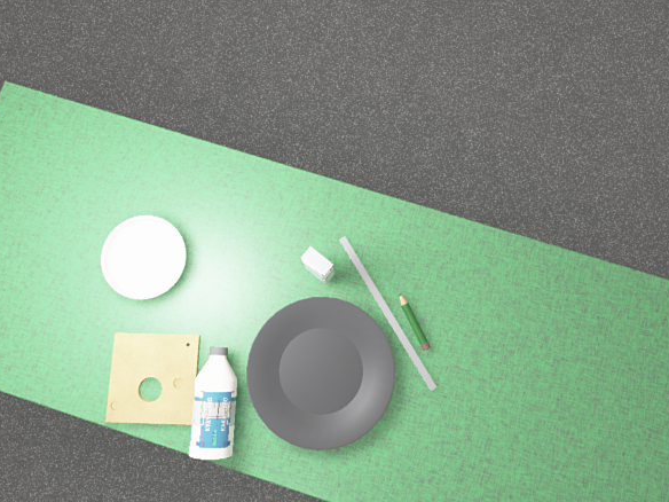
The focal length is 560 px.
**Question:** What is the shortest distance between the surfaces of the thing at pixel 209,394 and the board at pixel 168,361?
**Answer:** About 1.2 cm.

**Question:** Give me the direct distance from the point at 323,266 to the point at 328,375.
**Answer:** About 21.2 cm.

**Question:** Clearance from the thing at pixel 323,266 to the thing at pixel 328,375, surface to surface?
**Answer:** About 2.3 cm.

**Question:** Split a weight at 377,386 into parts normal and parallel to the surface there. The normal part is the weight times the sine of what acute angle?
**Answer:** About 67 degrees.

